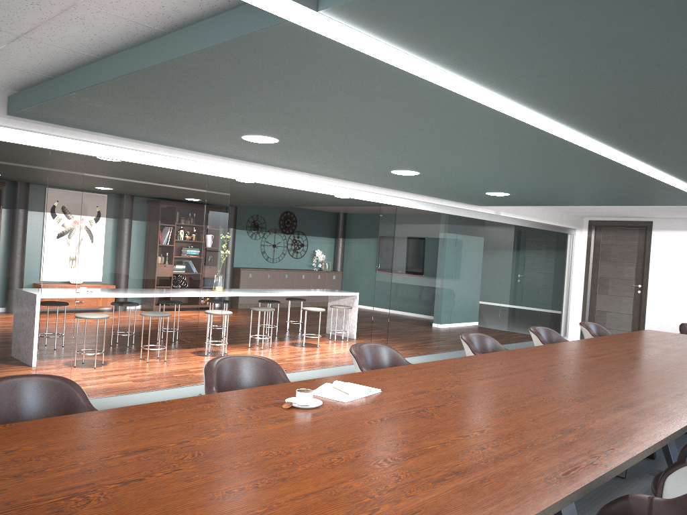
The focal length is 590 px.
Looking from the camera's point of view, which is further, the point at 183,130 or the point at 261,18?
the point at 183,130

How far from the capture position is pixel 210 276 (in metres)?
5.11

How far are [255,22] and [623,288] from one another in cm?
950

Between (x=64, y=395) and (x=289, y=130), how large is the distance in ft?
6.69

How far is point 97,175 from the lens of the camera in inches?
171

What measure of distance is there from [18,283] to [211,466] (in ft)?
9.95

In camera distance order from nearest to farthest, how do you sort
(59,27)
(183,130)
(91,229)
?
(59,27), (183,130), (91,229)

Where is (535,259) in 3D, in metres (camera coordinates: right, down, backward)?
(3.03, 0.03, -9.40)

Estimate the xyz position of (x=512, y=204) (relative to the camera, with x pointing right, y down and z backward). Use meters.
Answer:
(2.07, -0.66, -7.32)

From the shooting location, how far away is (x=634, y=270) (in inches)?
389

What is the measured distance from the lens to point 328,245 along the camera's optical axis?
46.9ft

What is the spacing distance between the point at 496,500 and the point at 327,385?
113 centimetres

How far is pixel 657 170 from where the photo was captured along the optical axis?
13.6 feet

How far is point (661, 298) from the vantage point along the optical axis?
9529 millimetres

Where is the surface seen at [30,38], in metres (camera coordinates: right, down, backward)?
(-1.43, -1.00, -2.72)

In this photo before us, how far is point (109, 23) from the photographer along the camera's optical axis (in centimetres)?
247

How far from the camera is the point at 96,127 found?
13.2 feet

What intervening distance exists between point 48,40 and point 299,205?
24.3ft

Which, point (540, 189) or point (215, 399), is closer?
point (215, 399)

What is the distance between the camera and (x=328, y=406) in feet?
7.62

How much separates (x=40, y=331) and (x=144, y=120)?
1.69 m

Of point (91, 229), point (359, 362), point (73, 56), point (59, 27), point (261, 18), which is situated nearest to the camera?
point (261, 18)

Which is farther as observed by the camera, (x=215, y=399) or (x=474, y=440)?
(x=215, y=399)
